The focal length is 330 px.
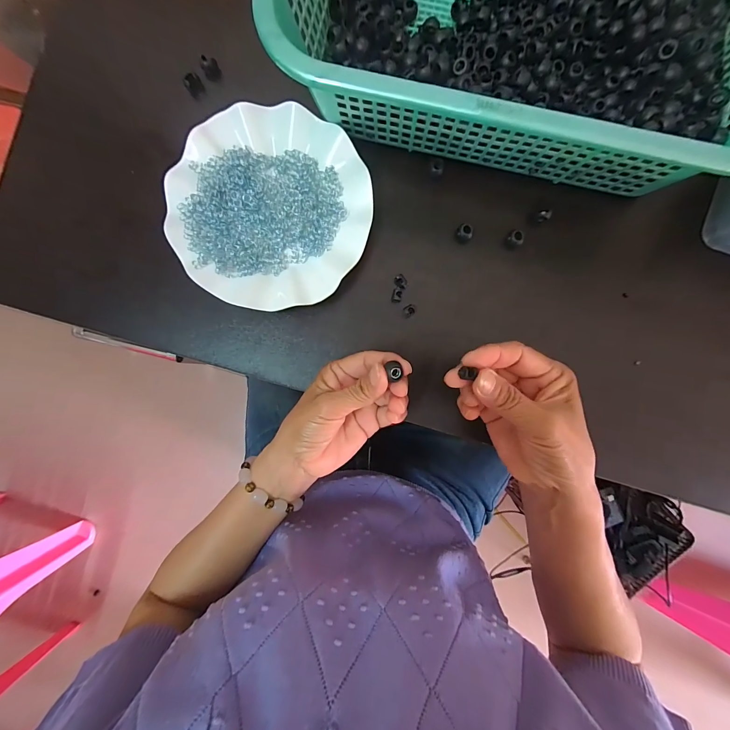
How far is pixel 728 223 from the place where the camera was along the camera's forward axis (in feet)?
0.944

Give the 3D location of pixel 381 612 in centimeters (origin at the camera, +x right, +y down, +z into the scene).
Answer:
(1.1, 16.6, 21.8)

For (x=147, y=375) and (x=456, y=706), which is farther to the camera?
(x=147, y=375)

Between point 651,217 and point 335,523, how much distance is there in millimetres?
414

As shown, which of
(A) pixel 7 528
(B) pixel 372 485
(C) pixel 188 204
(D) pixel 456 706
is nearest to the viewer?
(D) pixel 456 706

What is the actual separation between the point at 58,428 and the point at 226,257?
1073 mm

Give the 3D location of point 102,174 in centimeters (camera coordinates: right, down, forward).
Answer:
(-25.6, -18.6, 31.8)

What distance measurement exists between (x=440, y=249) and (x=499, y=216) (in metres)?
0.068

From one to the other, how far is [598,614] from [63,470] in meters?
1.313

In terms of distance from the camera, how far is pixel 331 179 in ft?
1.001

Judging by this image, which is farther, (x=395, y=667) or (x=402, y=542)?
(x=402, y=542)

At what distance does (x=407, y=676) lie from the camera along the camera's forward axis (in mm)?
188

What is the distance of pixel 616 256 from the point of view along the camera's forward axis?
12.18 inches

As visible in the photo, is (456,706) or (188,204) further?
(188,204)

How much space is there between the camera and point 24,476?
0.967m

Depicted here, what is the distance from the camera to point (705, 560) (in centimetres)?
110.2

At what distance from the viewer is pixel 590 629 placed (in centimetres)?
27.8

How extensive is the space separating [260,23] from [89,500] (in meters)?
1.277

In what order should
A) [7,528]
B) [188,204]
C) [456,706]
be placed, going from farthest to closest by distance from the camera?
1. [7,528]
2. [188,204]
3. [456,706]

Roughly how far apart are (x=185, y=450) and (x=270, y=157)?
3.418 feet

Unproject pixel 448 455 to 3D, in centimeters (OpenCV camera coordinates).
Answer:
(12.6, 13.8, 49.4)

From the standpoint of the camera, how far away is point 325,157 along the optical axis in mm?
305

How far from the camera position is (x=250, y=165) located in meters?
0.307
